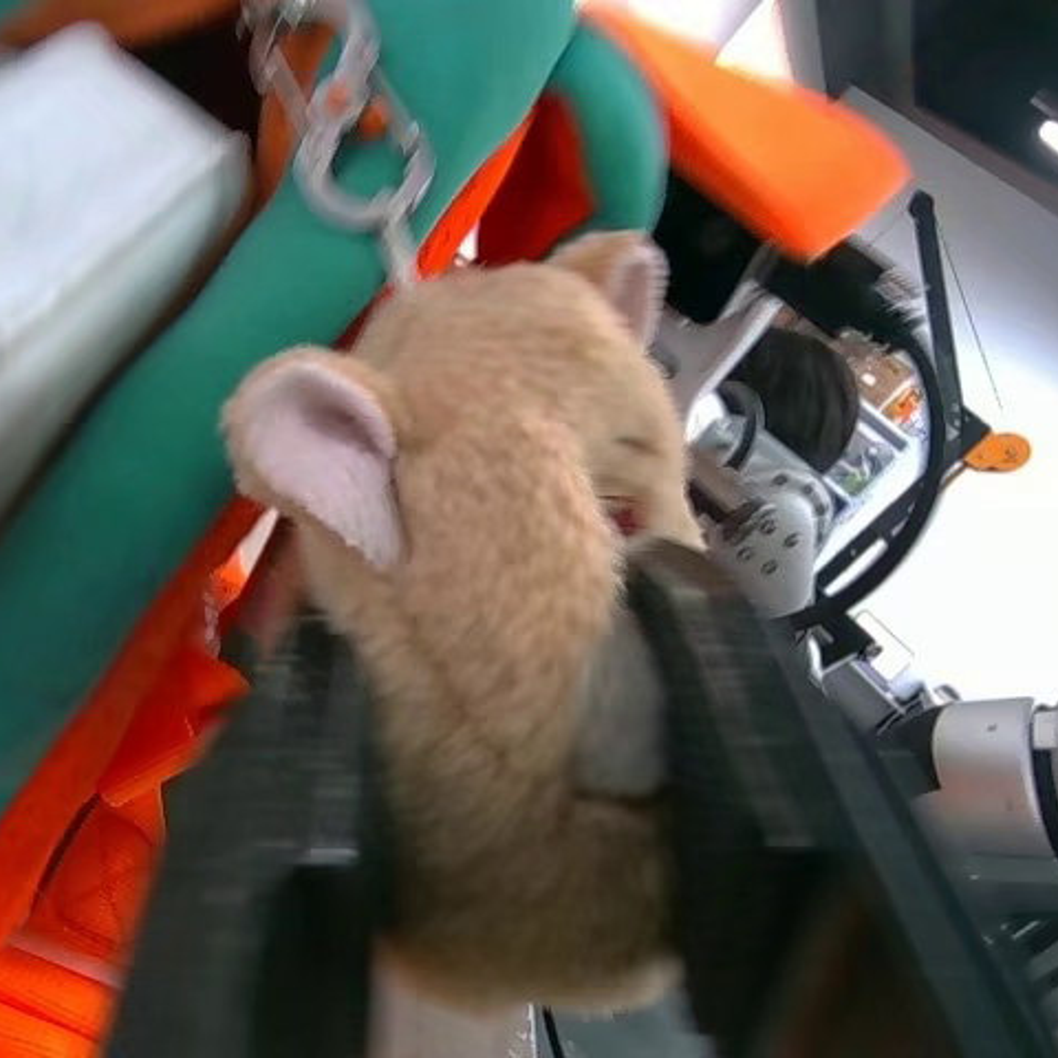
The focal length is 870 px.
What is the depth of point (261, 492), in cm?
7.6
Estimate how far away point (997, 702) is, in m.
0.333
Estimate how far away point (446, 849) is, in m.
0.071
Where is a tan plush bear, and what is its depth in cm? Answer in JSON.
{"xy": [472, 468], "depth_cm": 7.5}
